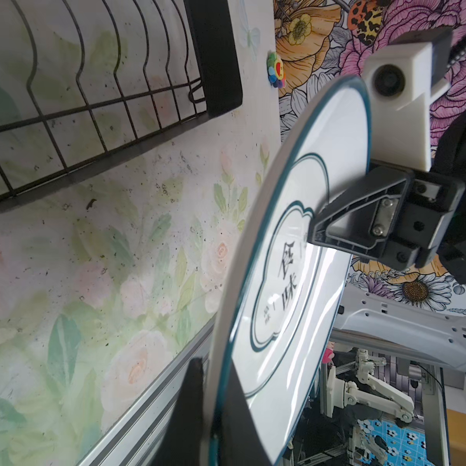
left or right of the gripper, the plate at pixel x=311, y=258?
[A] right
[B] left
[A] right
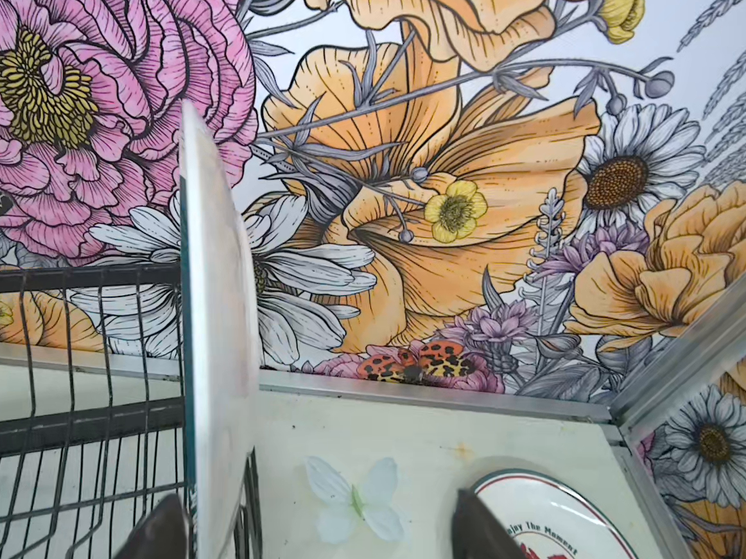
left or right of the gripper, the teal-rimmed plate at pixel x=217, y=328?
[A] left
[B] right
[A] left
